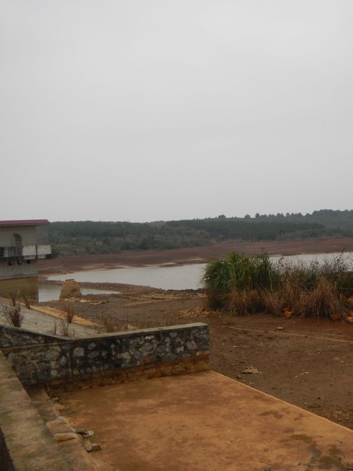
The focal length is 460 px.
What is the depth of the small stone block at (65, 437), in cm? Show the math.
Opposite edges: (54, 438), (76, 434)
Actual span ≈ 20.1 cm
Span in pixels = √((76 − 54)² + (438 − 434)²) = 22 px
Depth = focal length × actual span / span in pixels = 460 × 20.1 / 22 = 420.3 cm
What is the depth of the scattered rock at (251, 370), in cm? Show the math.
Opposite edges: (241, 371), (261, 372)
Actual span ≈ 34.0 cm
Span in pixels = √((261 − 241)² + (372 − 371)²) = 20 px
Depth = focal length × actual span / span in pixels = 460 × 34.0 / 20 = 782.0 cm
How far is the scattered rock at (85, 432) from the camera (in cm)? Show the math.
Opposite edges: (74, 431), (94, 433)
Actual span ≈ 20.3 cm
Span in pixels = √((94 − 74)² + (433 − 431)²) = 20 px
Depth = focal length × actual span / span in pixels = 460 × 20.3 / 20 = 466.9 cm
